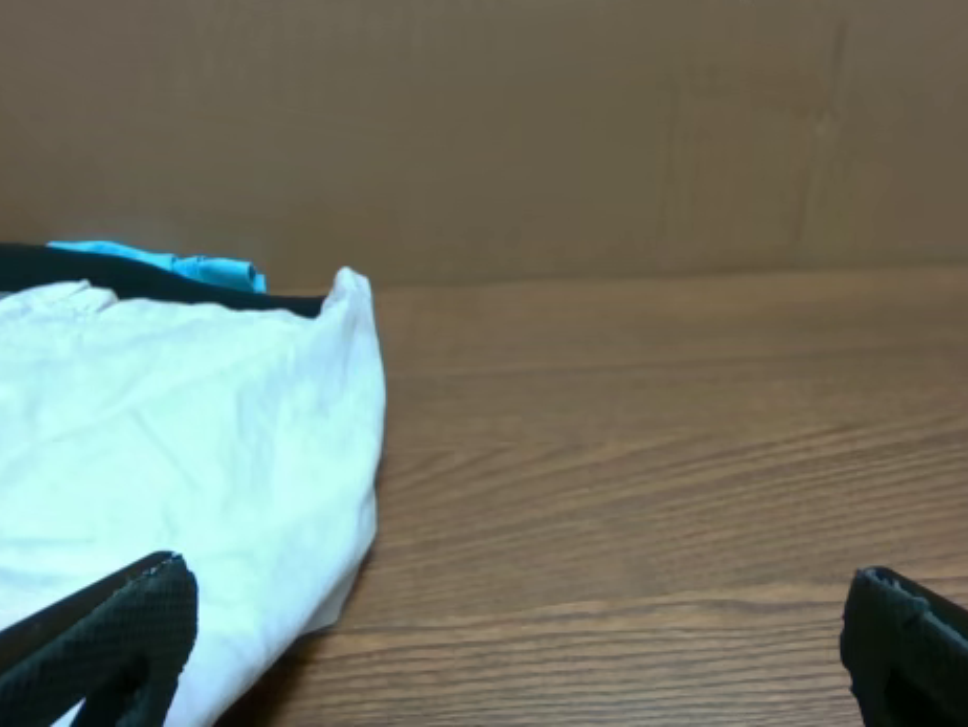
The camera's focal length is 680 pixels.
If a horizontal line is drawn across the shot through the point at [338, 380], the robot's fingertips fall below it.
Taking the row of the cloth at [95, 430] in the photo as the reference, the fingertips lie below it.
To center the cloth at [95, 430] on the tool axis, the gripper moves 203 mm left and 101 mm down.
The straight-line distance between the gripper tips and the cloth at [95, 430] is 301 mm.
